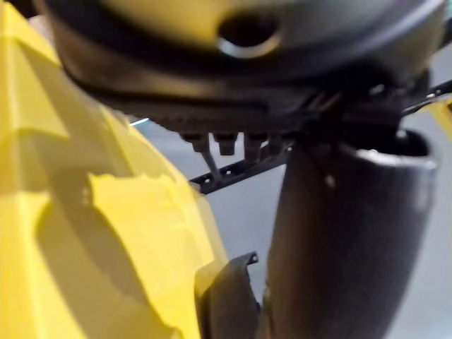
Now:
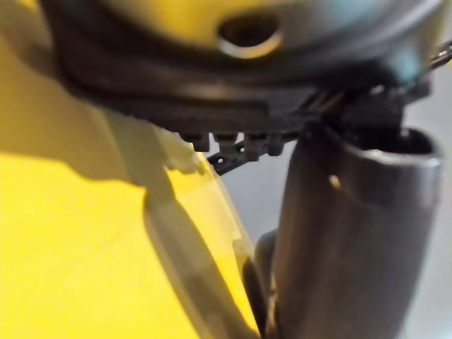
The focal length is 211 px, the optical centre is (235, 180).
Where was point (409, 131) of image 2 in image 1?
on the gripper
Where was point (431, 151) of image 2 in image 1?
on the gripper
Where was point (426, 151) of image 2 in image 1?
on the gripper
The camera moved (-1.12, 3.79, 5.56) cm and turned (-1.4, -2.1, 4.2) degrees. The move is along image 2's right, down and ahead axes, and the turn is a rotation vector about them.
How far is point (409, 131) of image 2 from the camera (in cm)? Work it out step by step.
Match in image 1: it moves with the camera, so can't triangulate
Depth by eye ≈ 5.4 cm
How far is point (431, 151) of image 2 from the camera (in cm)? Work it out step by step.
Match in image 1: it moves with the camera, so can't triangulate
Depth by eye ≈ 4.7 cm
